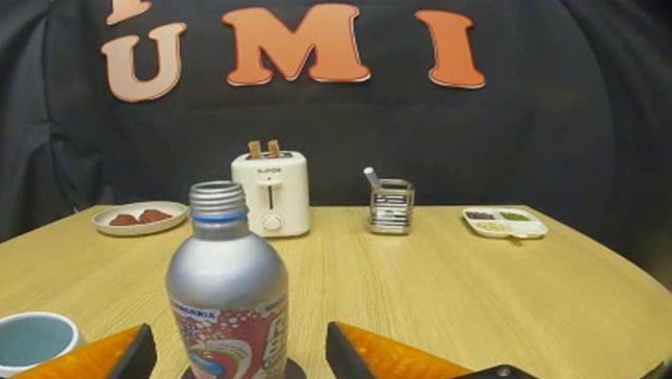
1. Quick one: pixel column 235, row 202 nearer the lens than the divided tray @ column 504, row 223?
yes
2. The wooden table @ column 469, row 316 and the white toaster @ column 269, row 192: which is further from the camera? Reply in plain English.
The white toaster, I'd say.
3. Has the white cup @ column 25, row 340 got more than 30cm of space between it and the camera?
no
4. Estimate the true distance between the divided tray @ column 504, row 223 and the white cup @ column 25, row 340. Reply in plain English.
Straight line: 76cm.
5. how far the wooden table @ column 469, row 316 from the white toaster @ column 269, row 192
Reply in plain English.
About 43cm.
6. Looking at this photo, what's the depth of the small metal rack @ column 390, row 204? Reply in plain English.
I'd estimate 64cm.
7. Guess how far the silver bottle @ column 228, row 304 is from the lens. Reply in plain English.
Approximately 16cm.
